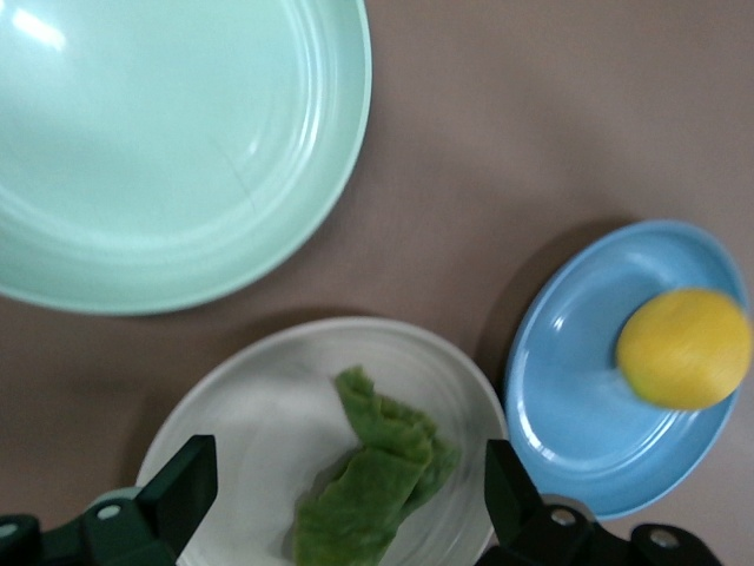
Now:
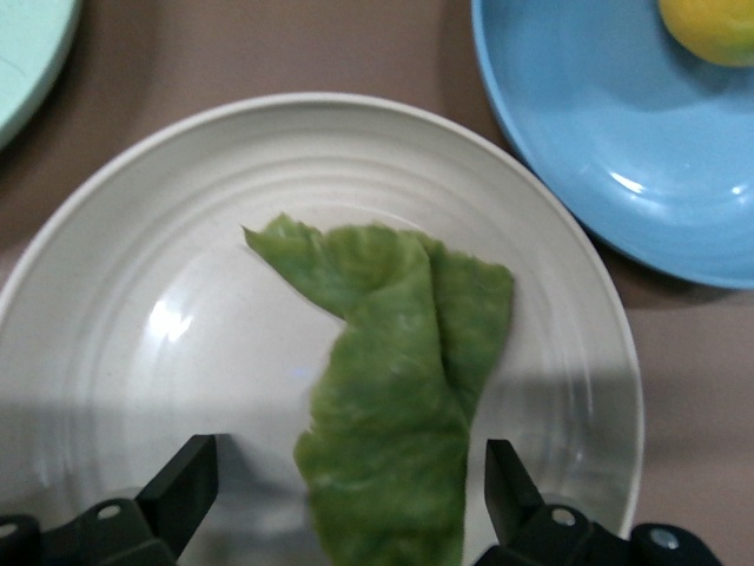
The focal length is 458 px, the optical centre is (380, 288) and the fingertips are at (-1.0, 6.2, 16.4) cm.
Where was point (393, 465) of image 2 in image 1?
[350, 536]
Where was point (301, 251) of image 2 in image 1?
[362, 404]
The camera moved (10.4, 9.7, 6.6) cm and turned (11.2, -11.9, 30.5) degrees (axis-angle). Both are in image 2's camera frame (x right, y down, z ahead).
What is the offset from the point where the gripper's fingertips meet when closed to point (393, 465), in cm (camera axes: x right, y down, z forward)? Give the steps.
Same point in image 1: (350, 536)
Lens distortion: small
Corrected for the turn = (350, 536) rotated by (-11.2, 11.9, -30.5) degrees = (625, 626)
Disparity in x = 625 - 393 = 232 px
Pixels from centre = 625 - 380 = 245 px
Depth = (focal length * move right - pixels from centre * move ahead) / disparity = (458 * 10.4 - 245 * 6.6) / 232 = (4763.2 - 1617) / 232 = 3146.2 / 232 = 13.6 cm
Right of the camera = (x - centre x) * depth / focal length = (393 - 380) * 13.6 / 458 = 0.4 cm
Down from the camera = (y - centre y) * depth / focal length = (465 - 288) * 13.6 / 458 = 5.3 cm
From the fingertips = (right, down, depth) - fingertips = (0.4, 5.3, 13.6) - (-1.0, 6.2, 16.4) = (1.4, -0.9, -2.8) cm
Between the fingers? maybe
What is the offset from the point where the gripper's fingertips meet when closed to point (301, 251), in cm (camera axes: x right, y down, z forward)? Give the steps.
Same point in image 1: (362, 404)
Lens distortion: small
Corrected for the turn = (362, 404) rotated by (-11.2, 11.9, -30.5) degrees = (549, 472)
Disparity in x = 549 - 301 = 248 px
Pixels from centre = 549 - 380 = 169 px
Depth = (focal length * move right - pixels from centre * move ahead) / disparity = (458 * 10.4 - 169 * 6.6) / 248 = (4763.2 - 1115.4) / 248 = 3647.8 / 248 = 14.7 cm
Right of the camera = (x - centre x) * depth / focal length = (301 - 380) * 14.7 / 458 = -2.5 cm
Down from the camera = (y - centre y) * depth / focal length = (251 - 288) * 14.7 / 458 = -1.2 cm
From the fingertips = (right, down, depth) - fingertips = (-2.5, -1.2, 14.7) - (-1.0, 6.2, 16.4) = (-1.5, -7.4, -1.7) cm
Between the fingers? no
